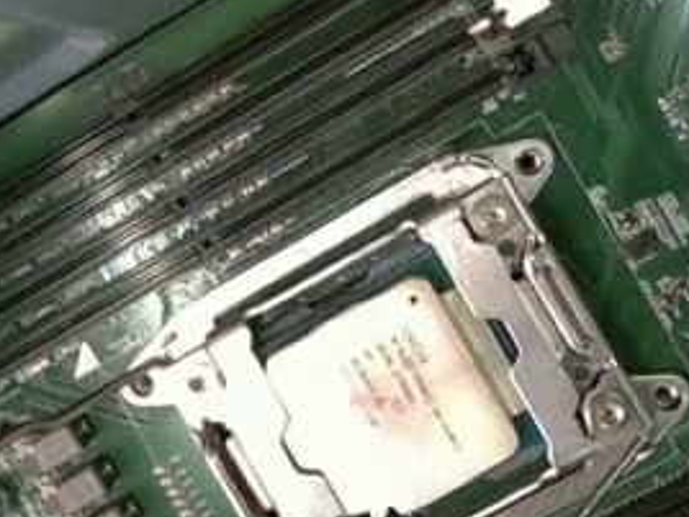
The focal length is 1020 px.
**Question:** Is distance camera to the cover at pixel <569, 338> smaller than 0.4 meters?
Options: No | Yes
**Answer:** Yes

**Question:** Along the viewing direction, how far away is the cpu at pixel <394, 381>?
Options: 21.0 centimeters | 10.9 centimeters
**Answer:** 21.0 centimeters

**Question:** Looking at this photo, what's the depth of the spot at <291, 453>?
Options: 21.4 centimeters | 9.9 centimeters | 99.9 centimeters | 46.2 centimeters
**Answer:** 21.4 centimeters

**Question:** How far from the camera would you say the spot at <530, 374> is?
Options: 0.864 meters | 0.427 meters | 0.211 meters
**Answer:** 0.211 meters

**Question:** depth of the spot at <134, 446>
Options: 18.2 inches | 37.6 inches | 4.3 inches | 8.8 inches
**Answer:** 8.8 inches

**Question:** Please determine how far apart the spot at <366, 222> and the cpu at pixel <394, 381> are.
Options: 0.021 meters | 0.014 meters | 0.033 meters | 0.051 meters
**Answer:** 0.033 meters

